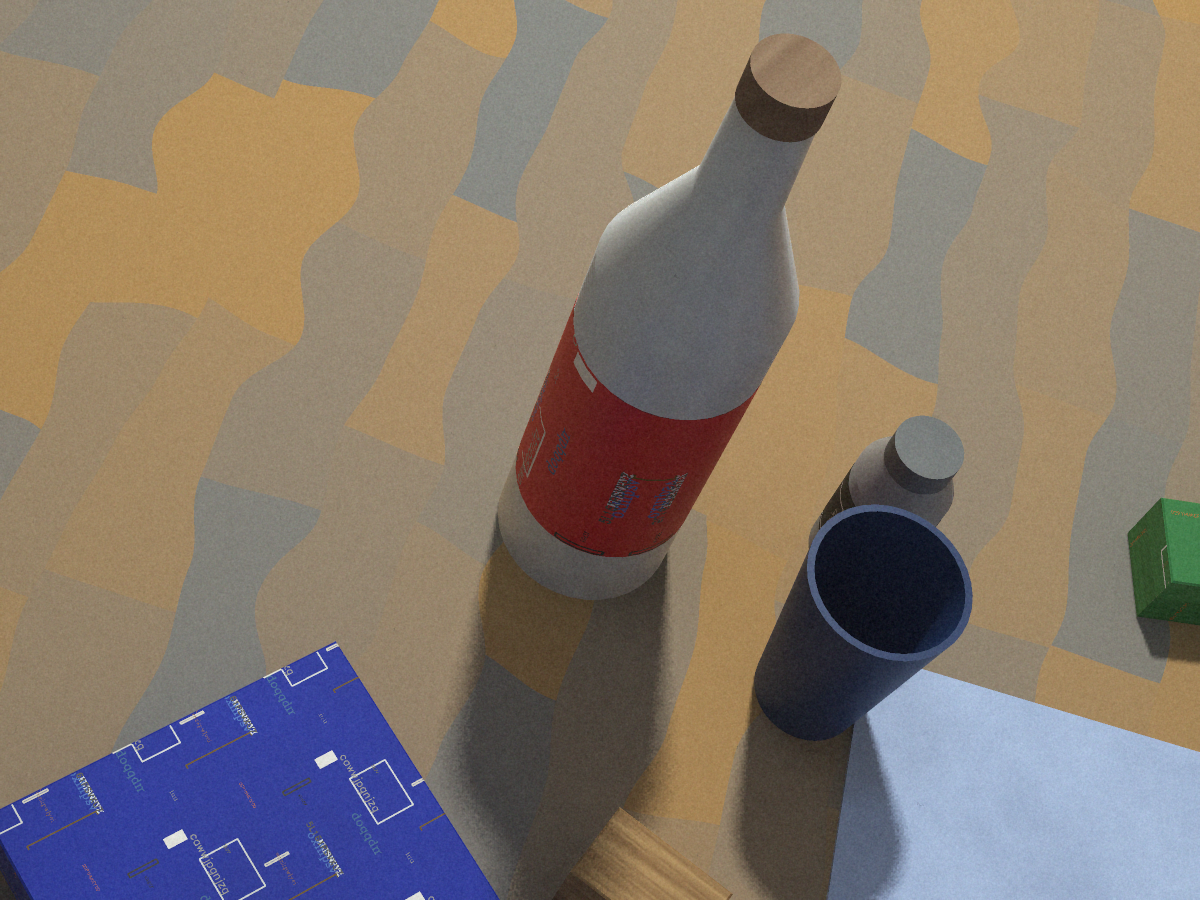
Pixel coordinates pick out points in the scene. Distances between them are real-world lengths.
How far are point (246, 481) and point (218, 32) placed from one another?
0.244 metres

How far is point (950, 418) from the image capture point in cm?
98.4

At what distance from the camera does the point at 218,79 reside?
985mm

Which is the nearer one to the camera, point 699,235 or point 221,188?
point 699,235

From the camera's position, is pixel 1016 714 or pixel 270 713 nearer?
pixel 270 713

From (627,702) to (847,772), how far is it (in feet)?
0.317

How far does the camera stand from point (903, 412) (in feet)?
3.212

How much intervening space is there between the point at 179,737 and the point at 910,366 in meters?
0.396

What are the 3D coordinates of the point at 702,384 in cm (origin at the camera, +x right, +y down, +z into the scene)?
(3.6, -2.3, 74.5)

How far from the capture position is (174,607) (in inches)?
33.32

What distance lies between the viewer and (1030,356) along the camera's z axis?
1013 millimetres

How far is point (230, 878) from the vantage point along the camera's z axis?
2.505ft

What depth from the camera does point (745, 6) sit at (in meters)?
1.087

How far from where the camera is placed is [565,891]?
798 millimetres

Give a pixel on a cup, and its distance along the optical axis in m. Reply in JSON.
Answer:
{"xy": [877, 603], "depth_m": 0.864}

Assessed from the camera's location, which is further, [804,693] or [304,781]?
[804,693]

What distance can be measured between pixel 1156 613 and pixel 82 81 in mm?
546

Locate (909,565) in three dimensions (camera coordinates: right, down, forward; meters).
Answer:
(0.124, 0.046, 0.839)
